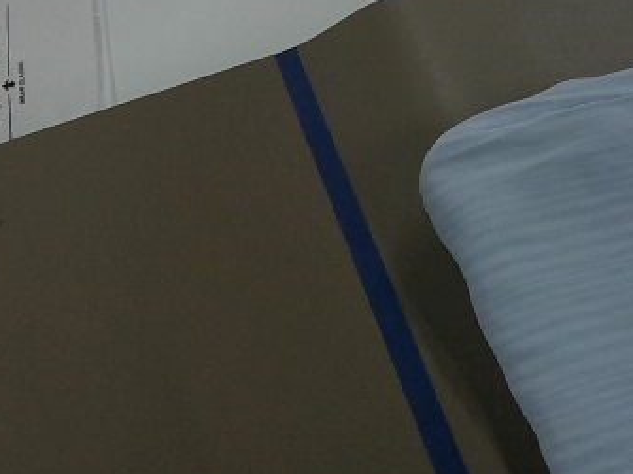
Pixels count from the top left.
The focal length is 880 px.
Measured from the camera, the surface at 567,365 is 28.3 centimeters away.
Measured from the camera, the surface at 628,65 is 35.7 centimeters away.
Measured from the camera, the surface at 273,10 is 52.6 centimeters away.
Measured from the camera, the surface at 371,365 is 31.2 centimeters away.
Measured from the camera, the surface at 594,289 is 29.6 centimeters away.
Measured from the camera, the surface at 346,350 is 31.6 centimeters away.
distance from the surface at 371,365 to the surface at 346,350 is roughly 1.0 centimeters
